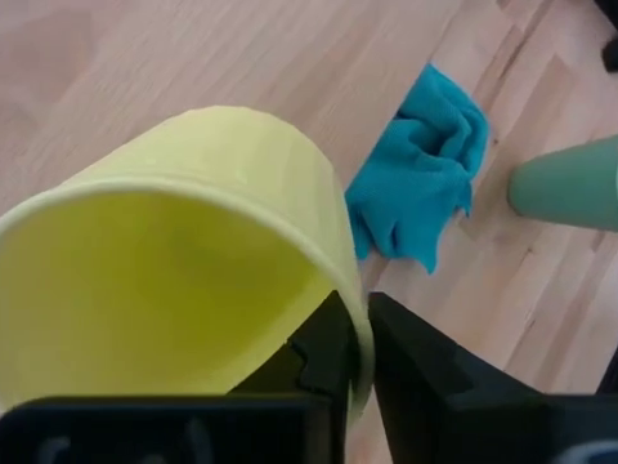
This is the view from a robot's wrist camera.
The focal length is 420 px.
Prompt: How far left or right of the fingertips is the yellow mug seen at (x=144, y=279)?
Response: left: 0.069 m

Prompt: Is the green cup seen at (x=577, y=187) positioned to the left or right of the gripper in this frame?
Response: right

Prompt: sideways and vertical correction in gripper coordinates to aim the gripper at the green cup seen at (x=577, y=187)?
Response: right: 0.198 m, then down: 0.023 m

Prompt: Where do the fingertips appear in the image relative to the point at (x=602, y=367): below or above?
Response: above

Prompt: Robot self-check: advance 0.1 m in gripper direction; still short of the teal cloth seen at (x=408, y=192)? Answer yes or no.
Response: yes

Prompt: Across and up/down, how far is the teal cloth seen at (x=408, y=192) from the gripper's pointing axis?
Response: right: 0.054 m, then down: 0.021 m

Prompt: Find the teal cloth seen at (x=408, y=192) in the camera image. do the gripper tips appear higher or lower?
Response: lower

